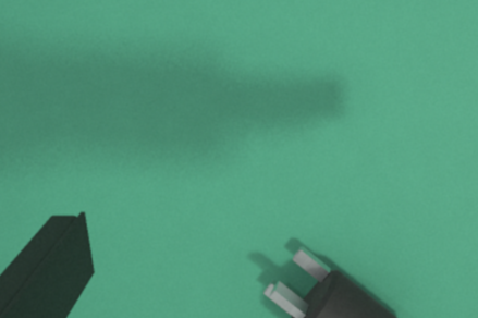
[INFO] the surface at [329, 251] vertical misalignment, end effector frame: 76 mm down
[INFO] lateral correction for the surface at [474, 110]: right
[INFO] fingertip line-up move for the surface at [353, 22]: 16 mm right, then 27 mm up
